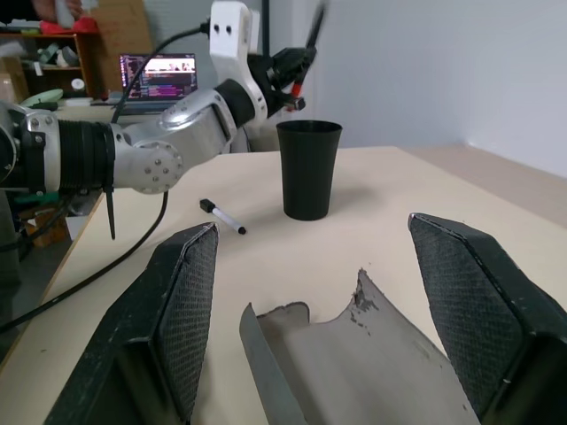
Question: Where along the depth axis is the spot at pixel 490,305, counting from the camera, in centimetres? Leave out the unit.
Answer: 6.4

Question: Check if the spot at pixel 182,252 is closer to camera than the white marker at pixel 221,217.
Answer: Yep.

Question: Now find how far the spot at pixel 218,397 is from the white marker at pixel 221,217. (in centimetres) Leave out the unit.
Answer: 25.7

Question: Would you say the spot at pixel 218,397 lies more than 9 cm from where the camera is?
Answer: Yep.

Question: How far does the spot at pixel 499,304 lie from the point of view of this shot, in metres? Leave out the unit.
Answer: 0.062

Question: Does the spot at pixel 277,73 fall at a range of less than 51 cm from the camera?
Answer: Yep.

